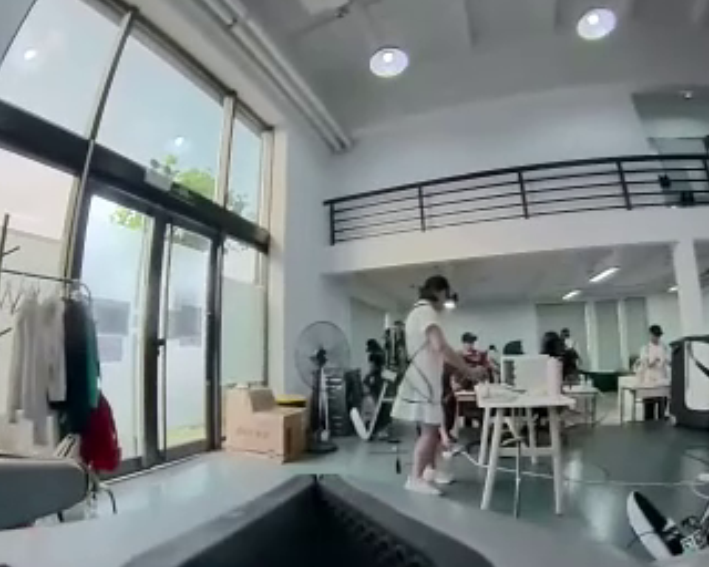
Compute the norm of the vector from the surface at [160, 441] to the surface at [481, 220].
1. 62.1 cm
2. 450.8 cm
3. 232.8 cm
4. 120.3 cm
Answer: 2
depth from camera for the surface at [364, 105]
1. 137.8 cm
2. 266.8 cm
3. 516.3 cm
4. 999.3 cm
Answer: 3
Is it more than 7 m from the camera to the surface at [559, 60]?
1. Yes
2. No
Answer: 2
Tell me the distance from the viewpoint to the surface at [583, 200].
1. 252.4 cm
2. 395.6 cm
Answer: 2
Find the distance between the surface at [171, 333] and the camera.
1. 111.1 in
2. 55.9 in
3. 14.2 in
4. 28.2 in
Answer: 1
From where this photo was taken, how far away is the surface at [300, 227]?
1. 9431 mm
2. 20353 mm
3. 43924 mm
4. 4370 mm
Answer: 4
